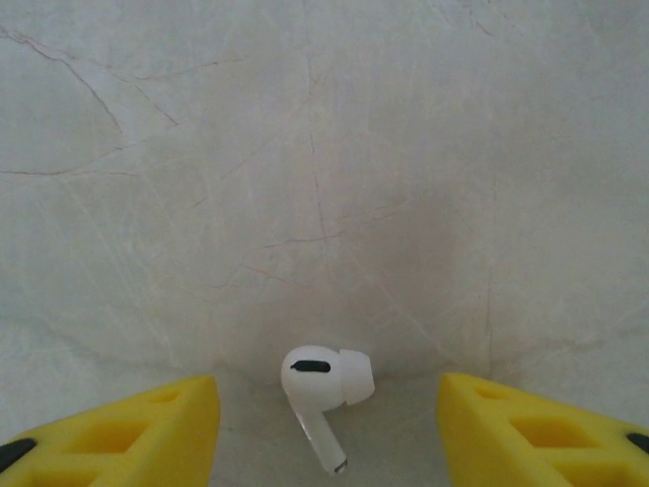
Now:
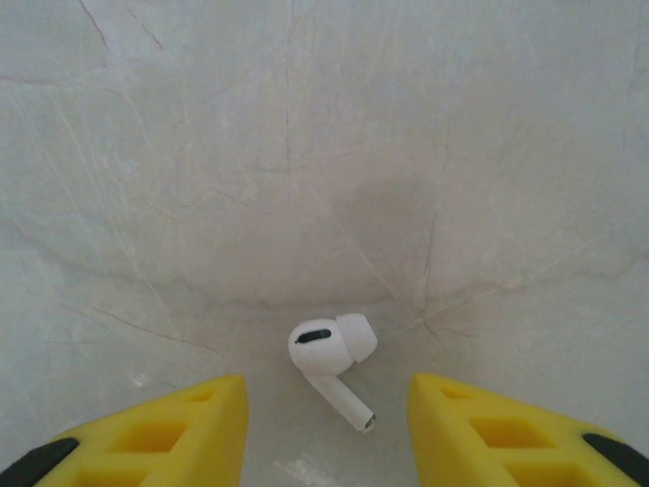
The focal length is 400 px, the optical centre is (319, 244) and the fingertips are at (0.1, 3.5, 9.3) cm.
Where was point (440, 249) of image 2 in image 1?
[500, 307]
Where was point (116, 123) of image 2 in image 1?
[136, 206]
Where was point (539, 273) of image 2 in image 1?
[617, 324]
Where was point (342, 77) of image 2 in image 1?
[371, 135]
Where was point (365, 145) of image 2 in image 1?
[405, 204]
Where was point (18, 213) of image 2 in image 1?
[46, 310]
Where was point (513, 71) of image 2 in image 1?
[558, 109]
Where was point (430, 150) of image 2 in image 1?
[476, 202]
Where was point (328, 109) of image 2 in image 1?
[359, 169]
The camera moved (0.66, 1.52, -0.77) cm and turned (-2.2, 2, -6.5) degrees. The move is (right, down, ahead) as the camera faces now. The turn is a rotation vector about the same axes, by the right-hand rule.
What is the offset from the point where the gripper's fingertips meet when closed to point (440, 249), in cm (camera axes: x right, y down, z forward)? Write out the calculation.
In image 1: (500, 307)
Lens distortion: small
Corrected for the turn = (500, 307) rotated by (2.2, -2, 6.5) degrees = (475, 309)
Shift in y = 309 - 249 = 60 px
Pixels from centre = 309 - 244 = 65 px
Depth = (focal length · move down - pixels from centre · move ahead) / shift = (400 · 1.52 - 65 · (-0.77)) / 60 = (608 - (-50.05)) / 60 = 658.05 / 60 = 11.0 cm
Right of the camera = (x - centre x) · depth / focal length = (440 - 319) · 11.0 / 400 = 3.3 cm
Down from the camera = (y - centre y) · depth / focal length = (249 - 244) · 11.0 / 400 = 0.1 cm
From the fingertips = (right, down, depth) - fingertips = (3.3, 0.1, 11.0) - (0.1, 3.5, 9.3) = (3.2, -3.4, 1.7) cm
Between the fingers? no
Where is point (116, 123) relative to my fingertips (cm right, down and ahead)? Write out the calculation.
In image 1: (136, 206)
Lens distortion: small
Corrected for the turn = (136, 206) rotated by (2.2, -2, 6.5) degrees = (124, 168)
Shift in y = 168 - 123 = 45 px
Pixels from centre = 168 - 244 = -76 px
Depth = (focal length · move down - pixels from centre · move ahead) / shift = (400 · 1.52 - (-76) · (-0.77)) / 45 = (608 - 58.52) / 45 = 549.48 / 45 = 12.2 cm
Right of the camera ≈ -6.3 cm
Down from the camera ≈ -3.8 cm
From the fingertips = (right, down, depth) - fingertips = (-6.3, -3.8, 12.2) - (0.1, 3.5, 9.3) = (-6.4, -7.3, 2.9) cm
Between the fingers? no
